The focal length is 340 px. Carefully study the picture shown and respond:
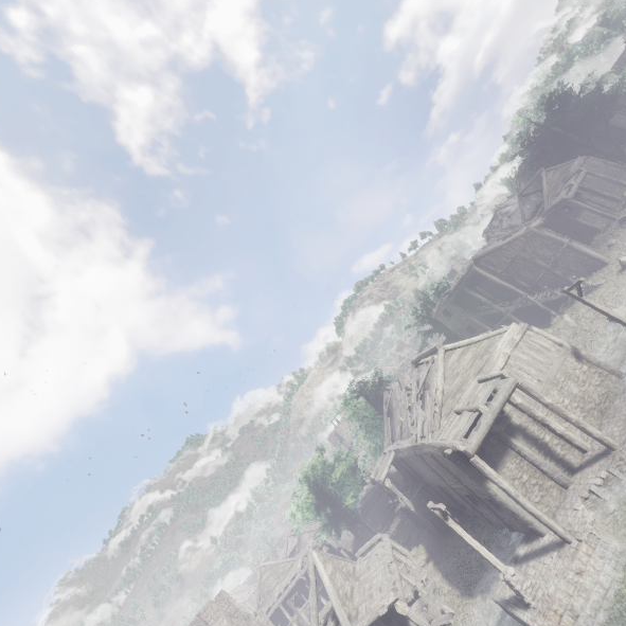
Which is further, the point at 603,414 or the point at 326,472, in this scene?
the point at 326,472

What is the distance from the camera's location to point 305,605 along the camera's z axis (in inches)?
1485

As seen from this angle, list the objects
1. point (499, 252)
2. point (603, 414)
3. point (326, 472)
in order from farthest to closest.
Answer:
point (326, 472), point (499, 252), point (603, 414)

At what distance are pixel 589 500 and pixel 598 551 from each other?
2400 millimetres

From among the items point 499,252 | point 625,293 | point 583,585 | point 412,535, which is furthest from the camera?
point 499,252

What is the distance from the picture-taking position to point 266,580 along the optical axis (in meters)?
41.9

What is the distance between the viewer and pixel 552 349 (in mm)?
19812

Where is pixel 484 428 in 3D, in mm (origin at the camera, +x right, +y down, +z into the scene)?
(8023, 5405, 15884)

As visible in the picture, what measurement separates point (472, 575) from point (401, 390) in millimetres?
11827

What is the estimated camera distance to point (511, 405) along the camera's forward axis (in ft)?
60.6

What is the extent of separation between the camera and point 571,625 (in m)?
12.1

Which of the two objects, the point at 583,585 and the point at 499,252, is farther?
the point at 499,252

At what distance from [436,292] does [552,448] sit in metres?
29.9

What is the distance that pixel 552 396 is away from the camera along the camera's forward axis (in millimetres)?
18573

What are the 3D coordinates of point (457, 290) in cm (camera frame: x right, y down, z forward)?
(1486, -224, 3510)

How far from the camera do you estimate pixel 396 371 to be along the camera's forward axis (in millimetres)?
74999

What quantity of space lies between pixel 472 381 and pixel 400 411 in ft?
28.0

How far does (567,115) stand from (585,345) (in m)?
34.6

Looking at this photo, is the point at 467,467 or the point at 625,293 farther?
the point at 625,293

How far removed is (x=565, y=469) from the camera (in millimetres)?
16910

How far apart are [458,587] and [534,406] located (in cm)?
1181

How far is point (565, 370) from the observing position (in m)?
19.2

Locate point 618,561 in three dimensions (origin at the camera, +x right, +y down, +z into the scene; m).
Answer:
(11.52, 9.40, 12.88)
